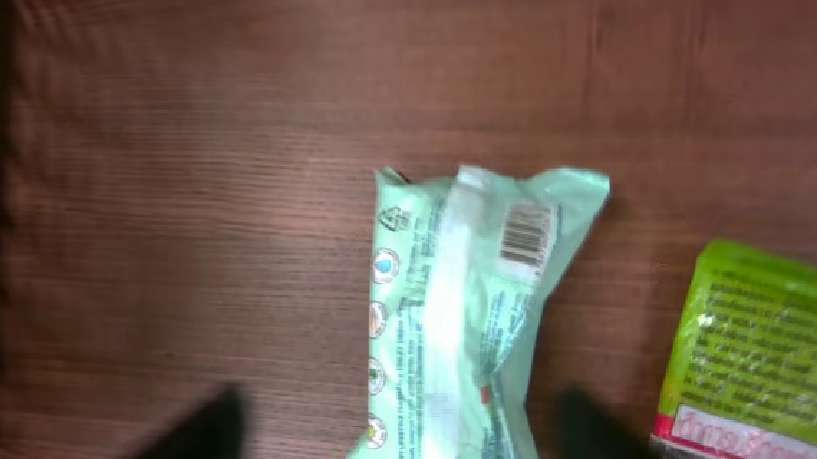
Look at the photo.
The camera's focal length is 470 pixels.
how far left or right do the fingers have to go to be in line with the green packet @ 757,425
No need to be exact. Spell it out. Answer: right twelve centimetres
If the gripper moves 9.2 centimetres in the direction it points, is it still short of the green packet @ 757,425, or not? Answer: nope
